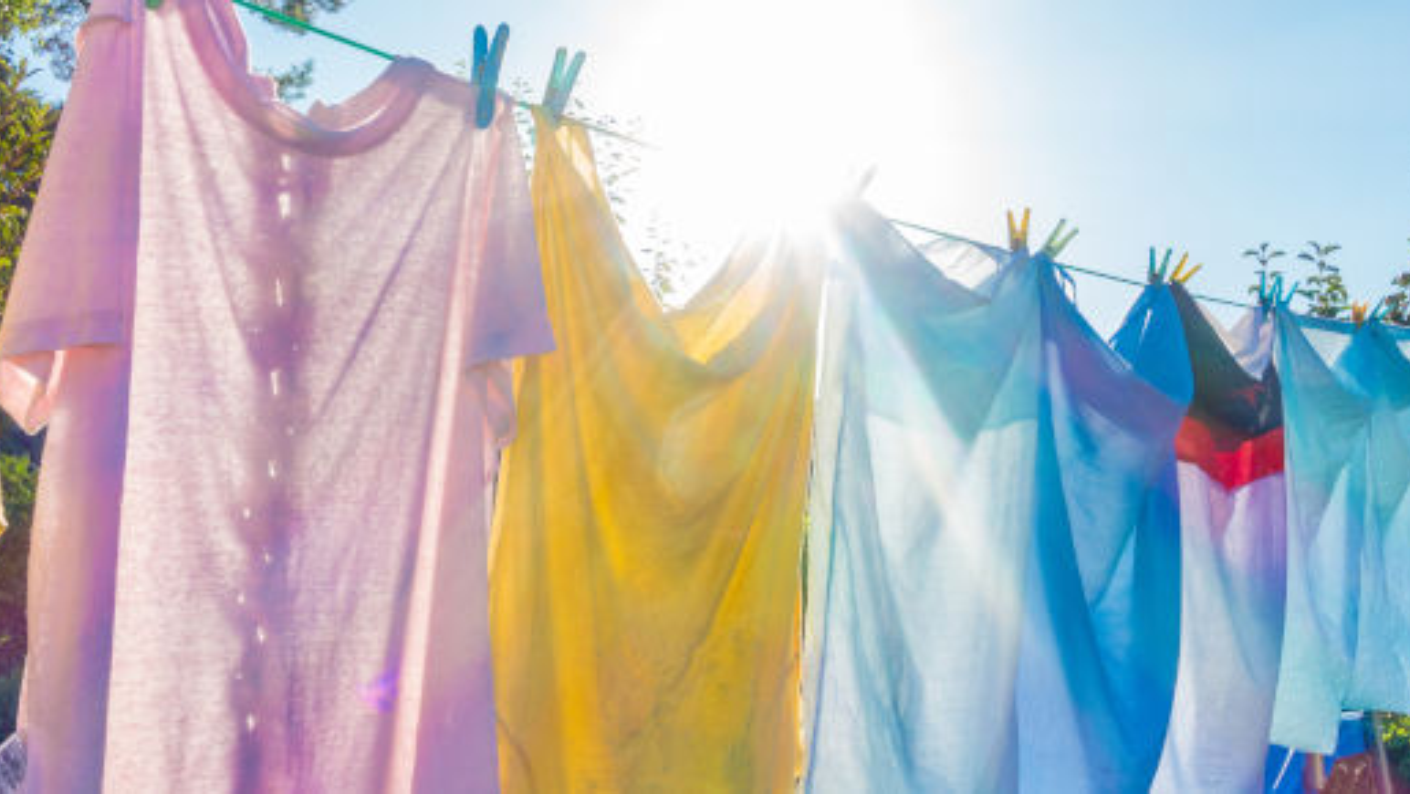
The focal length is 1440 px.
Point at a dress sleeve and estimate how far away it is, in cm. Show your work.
Location: (510, 261)
Edge pixels: (507, 102), (510, 357)
Size in the image = sqrt((510 - 507)^2 + (357 - 102)^2) = 255 px
Actual size ≈ 22.6 cm
Depth = focal length * actual size / size in the image = 1440 * 22.6 / 255 = 127.6 cm
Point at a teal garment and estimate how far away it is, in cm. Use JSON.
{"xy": [1389, 505], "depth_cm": 210.8}
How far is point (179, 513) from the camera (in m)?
1.153
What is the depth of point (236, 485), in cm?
118.5
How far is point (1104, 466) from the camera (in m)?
1.651
